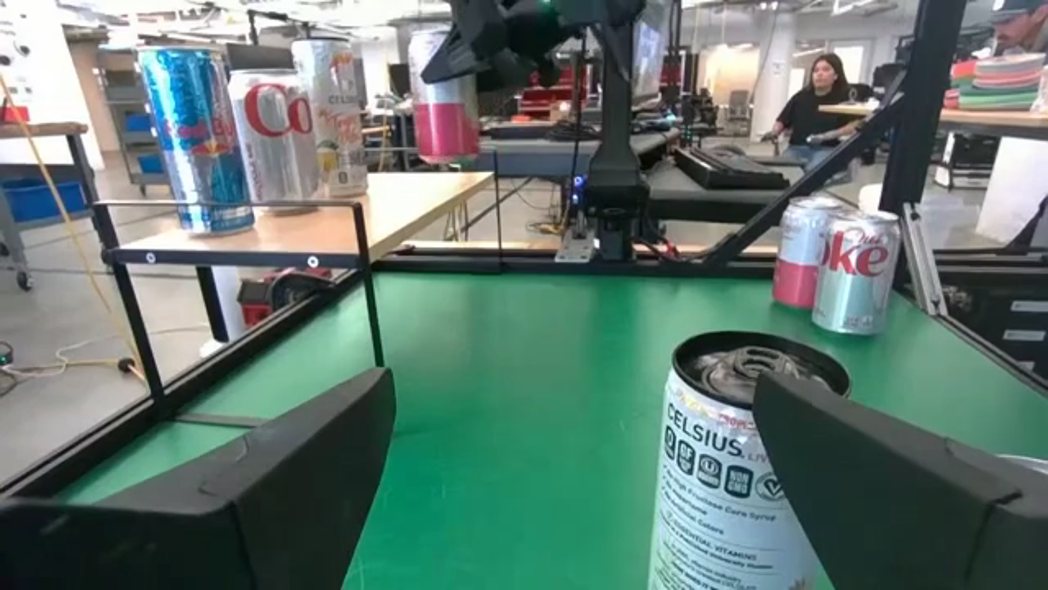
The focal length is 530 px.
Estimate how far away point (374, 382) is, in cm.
9.6
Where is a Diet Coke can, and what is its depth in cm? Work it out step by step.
Location: (860, 254)
Opposite edges: (845, 332), (868, 212)
Apparent size = √((868 - 845)² + (332 - 212)²) = 122 px
Real size ≈ 12.1 cm
Distance from the camera = focal length · real size / apparent size = 530 · 12.1 / 122 = 52.6 cm
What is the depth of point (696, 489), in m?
0.167
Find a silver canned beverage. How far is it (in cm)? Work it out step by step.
Location: (267, 92)
Opposite edges: (264, 68), (289, 199)
Apparent size = √((289 - 264)² + (199 - 68)²) = 133 px
Real size ≈ 11.0 cm
Distance from the camera = focal length · real size / apparent size = 530 · 11.0 / 133 = 43.8 cm
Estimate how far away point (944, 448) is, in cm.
7.2
